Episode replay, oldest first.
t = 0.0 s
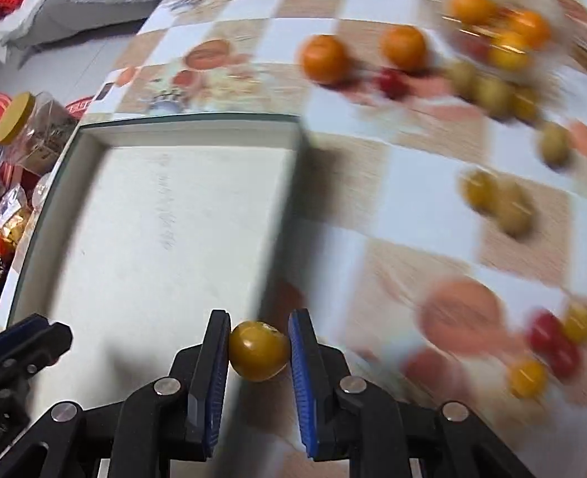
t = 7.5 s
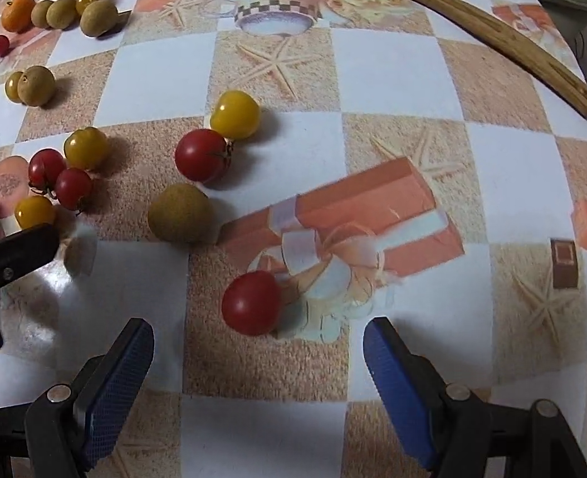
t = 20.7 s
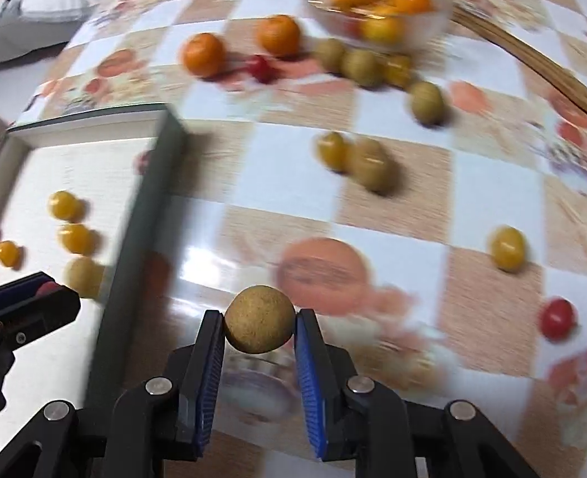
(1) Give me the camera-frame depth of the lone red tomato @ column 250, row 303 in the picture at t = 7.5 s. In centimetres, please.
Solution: 11.6 centimetres, roughly.
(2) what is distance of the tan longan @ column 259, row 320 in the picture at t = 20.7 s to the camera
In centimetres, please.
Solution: 11.1 centimetres from the camera.
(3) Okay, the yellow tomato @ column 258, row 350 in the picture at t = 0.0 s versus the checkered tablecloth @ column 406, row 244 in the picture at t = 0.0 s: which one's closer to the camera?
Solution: That would be the yellow tomato.
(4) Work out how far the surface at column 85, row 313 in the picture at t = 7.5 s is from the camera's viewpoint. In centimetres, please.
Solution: I'd say 13.3 centimetres.
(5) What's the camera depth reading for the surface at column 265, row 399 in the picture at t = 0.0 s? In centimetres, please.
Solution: Approximately 18.2 centimetres.
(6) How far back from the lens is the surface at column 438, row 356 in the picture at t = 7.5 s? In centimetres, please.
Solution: Roughly 12.8 centimetres.
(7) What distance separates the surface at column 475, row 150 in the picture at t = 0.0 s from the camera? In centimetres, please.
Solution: Looks like 19.5 centimetres.
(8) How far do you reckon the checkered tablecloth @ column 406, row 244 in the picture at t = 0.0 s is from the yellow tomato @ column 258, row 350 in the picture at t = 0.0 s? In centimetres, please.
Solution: Roughly 11.4 centimetres.
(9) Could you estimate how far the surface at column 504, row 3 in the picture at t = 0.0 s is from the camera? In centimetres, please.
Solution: Maybe 21.0 centimetres.
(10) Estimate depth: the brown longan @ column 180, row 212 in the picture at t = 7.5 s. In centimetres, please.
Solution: It's about 12.3 centimetres away.
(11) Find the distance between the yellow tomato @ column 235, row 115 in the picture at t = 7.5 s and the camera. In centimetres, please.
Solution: Looks like 13.7 centimetres.
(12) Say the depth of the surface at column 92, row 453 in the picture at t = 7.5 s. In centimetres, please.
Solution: About 5.8 centimetres.
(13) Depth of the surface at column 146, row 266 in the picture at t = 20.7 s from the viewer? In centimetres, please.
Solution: 20.0 centimetres or so.
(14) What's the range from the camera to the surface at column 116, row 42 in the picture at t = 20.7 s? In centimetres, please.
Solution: 30.6 centimetres or so.
